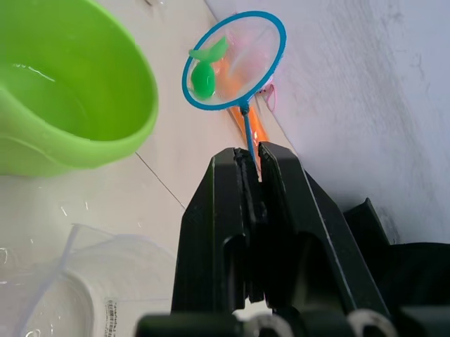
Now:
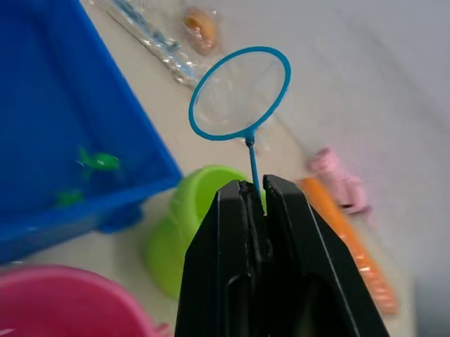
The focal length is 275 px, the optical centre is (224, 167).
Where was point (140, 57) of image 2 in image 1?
out of view
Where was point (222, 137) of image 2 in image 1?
moved
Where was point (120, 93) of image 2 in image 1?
out of view
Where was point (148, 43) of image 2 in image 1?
out of view
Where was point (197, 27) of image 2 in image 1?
out of view
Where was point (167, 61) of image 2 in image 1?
out of view
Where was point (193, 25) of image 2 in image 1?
out of view
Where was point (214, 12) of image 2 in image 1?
out of view
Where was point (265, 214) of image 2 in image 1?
on the gripper
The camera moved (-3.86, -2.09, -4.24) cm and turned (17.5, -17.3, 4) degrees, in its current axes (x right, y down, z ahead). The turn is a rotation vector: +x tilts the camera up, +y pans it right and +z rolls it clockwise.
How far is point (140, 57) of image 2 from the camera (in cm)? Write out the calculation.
Same point in image 1: out of view, so can't triangulate
Depth by eye ≈ 43.4 cm
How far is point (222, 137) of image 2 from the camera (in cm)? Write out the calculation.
Same point in image 1: it moved, so can't triangulate
Depth by eye ≈ 17.9 cm
